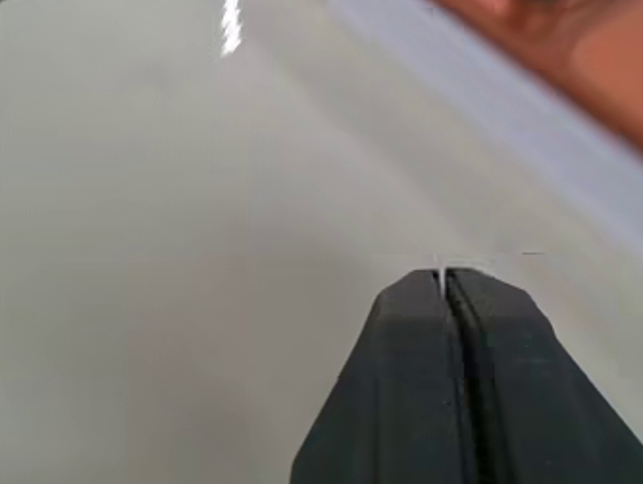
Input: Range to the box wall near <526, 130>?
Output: 15 centimetres
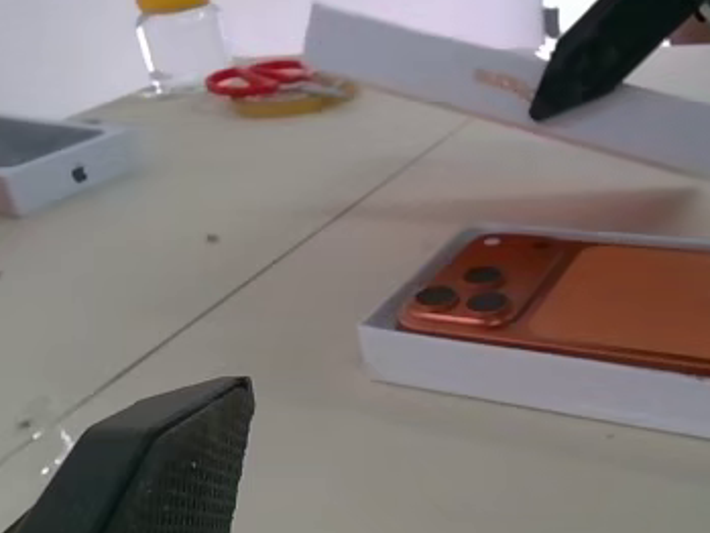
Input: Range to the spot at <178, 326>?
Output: 34 centimetres
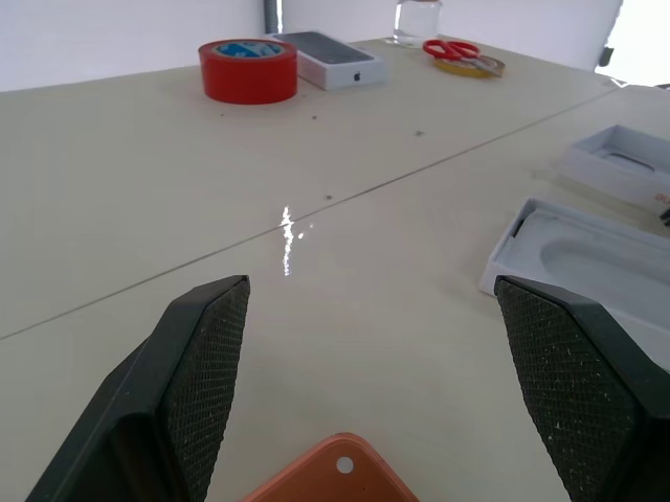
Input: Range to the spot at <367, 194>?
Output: 31 centimetres
